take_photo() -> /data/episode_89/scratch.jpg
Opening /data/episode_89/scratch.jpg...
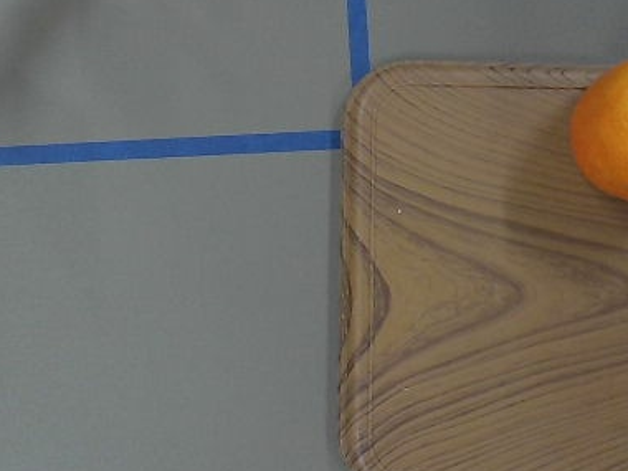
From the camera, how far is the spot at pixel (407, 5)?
15.8 in
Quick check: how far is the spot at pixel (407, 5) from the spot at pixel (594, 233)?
5.8 in
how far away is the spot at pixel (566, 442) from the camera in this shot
15.4 in
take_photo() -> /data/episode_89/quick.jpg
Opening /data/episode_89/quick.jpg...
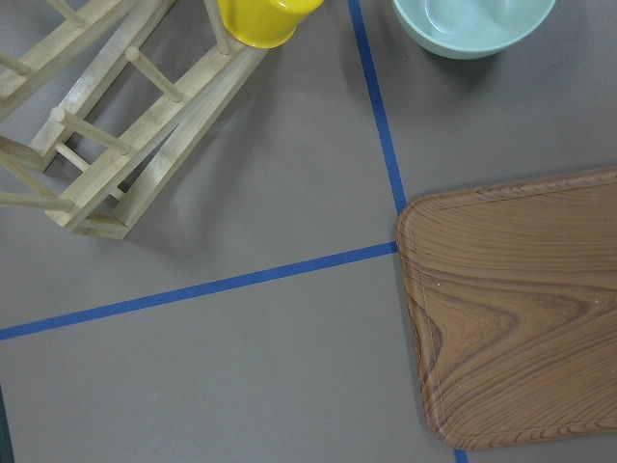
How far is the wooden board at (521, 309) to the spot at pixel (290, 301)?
7.7 in
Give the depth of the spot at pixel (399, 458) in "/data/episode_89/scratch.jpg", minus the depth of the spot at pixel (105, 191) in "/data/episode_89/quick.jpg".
2.1 in
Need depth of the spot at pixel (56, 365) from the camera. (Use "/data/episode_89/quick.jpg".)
16.3 in
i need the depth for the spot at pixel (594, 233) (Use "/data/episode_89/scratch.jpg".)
15.6 in
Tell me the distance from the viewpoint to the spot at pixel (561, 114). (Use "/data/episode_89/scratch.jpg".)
15.6 in
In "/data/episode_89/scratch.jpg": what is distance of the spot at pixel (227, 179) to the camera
15.4 in
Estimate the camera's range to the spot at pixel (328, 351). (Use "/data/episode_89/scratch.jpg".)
15.5 in
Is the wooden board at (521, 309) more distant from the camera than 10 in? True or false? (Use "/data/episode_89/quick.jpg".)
true
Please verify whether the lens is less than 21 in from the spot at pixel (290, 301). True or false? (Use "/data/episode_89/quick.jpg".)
true
